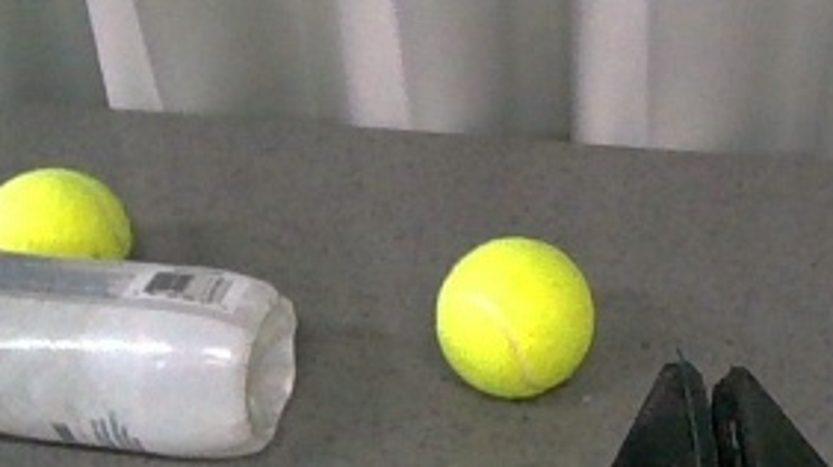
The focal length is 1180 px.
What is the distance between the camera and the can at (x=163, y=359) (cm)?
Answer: ~44.4 centimeters
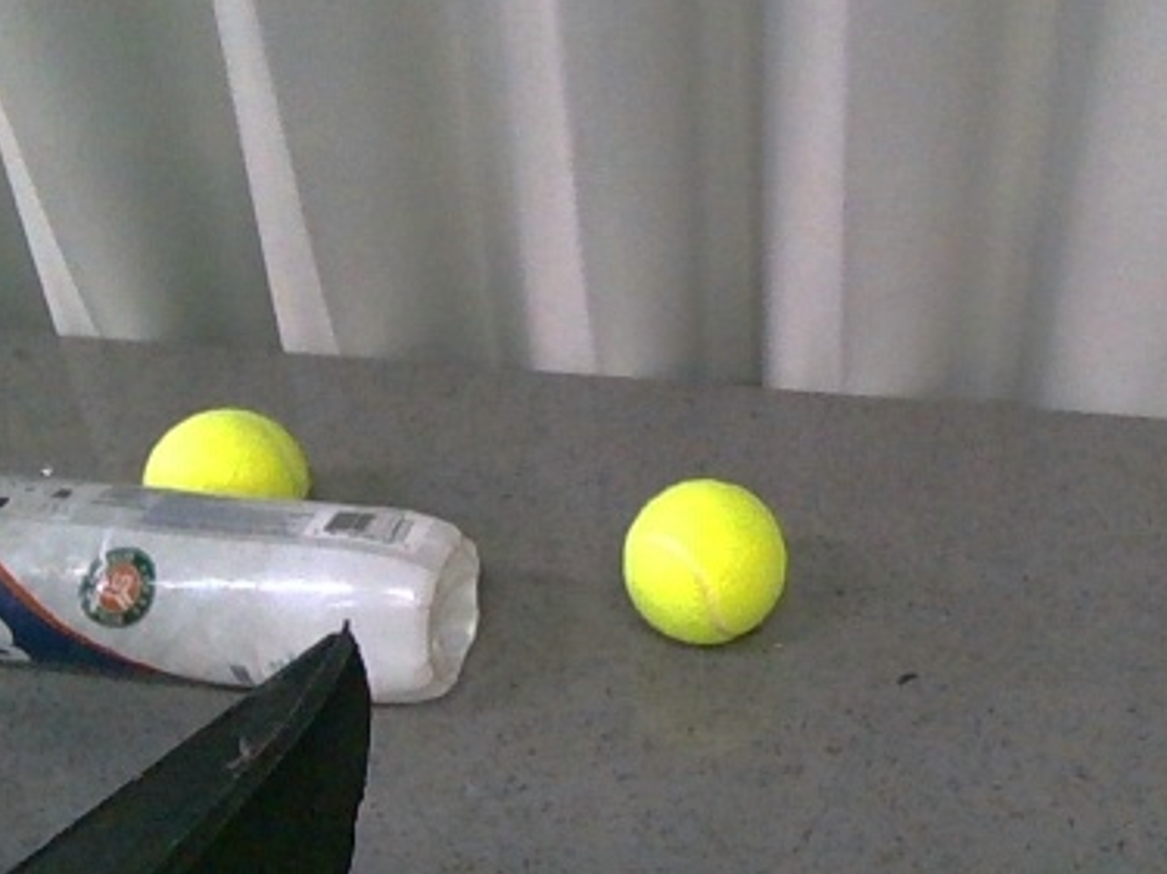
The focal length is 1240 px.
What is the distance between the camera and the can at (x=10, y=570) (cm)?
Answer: ~47.3 centimeters
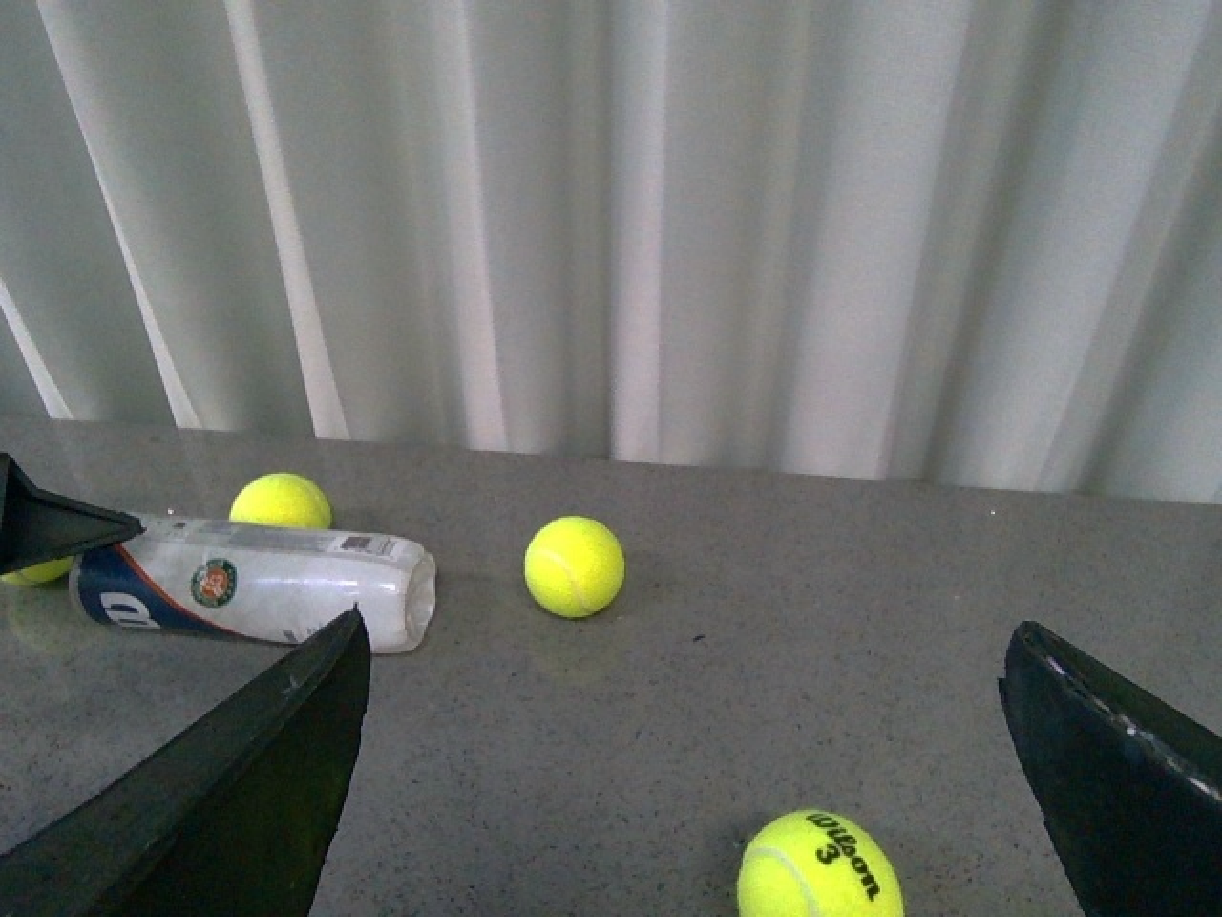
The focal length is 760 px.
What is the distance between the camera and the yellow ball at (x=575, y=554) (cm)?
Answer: ~50.3 centimeters
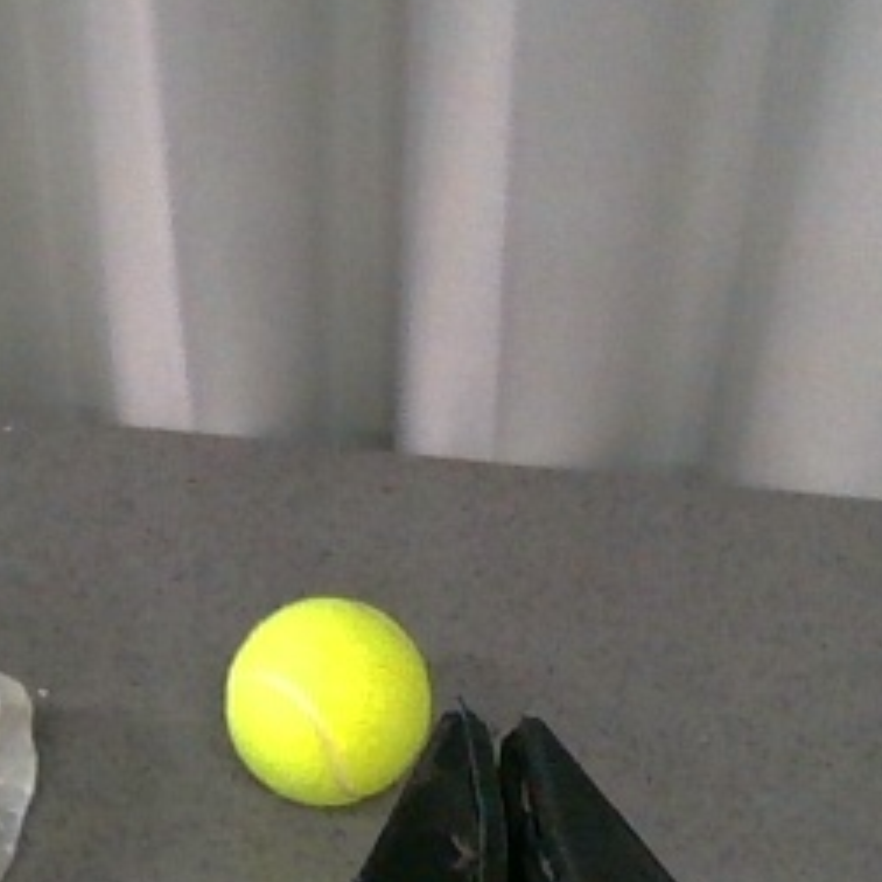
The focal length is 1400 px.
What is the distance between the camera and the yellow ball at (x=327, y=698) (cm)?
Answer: ~44.6 centimeters
